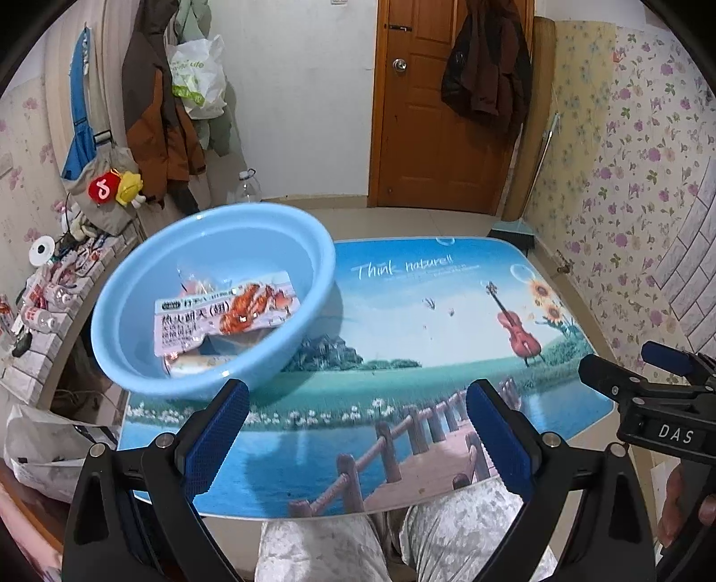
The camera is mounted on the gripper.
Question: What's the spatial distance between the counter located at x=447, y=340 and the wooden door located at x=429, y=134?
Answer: roughly 147.7 centimetres

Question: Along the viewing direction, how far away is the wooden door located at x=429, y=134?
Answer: roughly 132.7 centimetres

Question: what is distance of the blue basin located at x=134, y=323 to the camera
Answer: roughly 22.7 centimetres

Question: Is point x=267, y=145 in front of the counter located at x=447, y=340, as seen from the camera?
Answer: no

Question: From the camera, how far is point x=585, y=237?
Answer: roughly 99.6 centimetres

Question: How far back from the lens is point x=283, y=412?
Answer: roughly 23.1 centimetres

